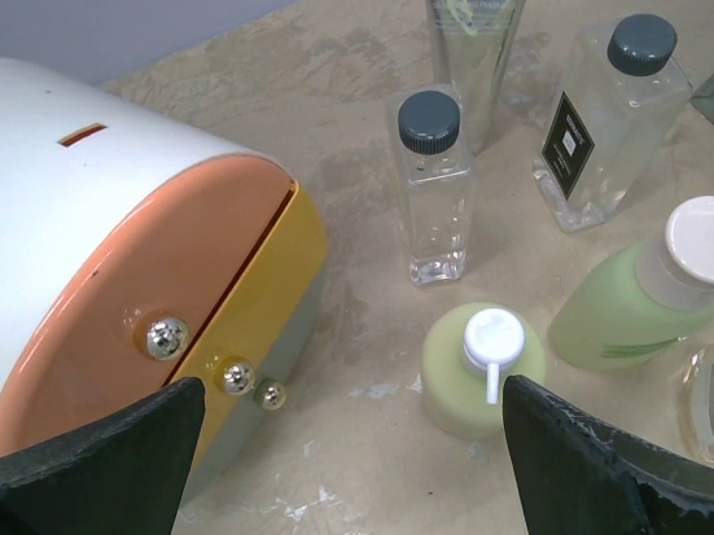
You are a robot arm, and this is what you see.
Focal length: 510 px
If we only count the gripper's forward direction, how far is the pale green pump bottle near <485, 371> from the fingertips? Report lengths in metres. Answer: 0.06 metres
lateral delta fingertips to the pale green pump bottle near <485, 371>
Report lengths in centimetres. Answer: 6 centimetres right
